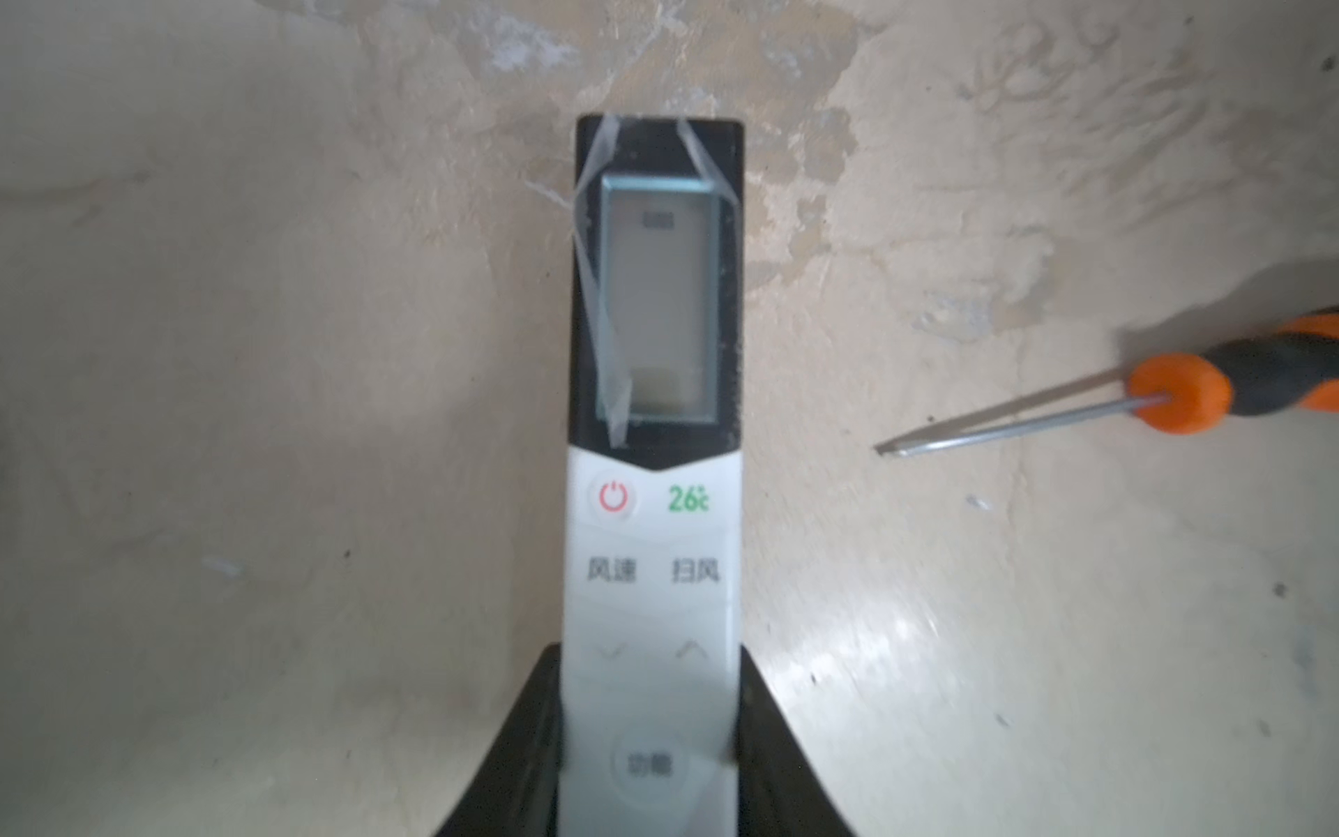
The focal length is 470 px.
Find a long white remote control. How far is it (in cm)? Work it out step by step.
Location: (648, 780)
Opposite edges: (568, 477), (741, 480)
Apparent span = √((741 - 568)² + (480 - 477)²) = 173 px
Real span ≈ 2.8 cm
Distance from the camera = focal length × real span / apparent span = 470 × 2.8 / 173 = 7.6 cm
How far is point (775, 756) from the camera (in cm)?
6.6
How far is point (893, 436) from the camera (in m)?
0.124
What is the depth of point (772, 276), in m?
0.123
